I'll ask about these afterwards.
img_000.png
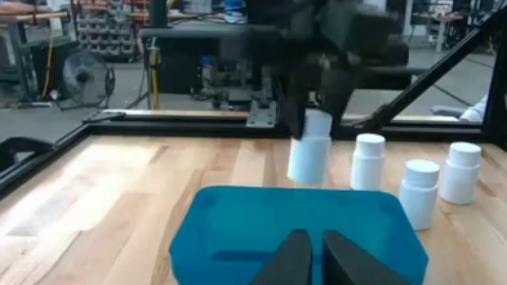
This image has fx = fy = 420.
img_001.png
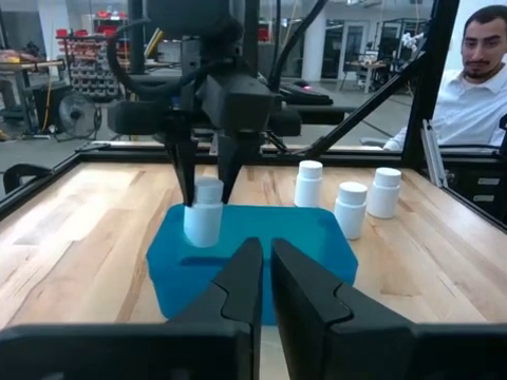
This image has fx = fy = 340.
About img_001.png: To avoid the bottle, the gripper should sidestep left.
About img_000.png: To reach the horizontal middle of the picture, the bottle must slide left.
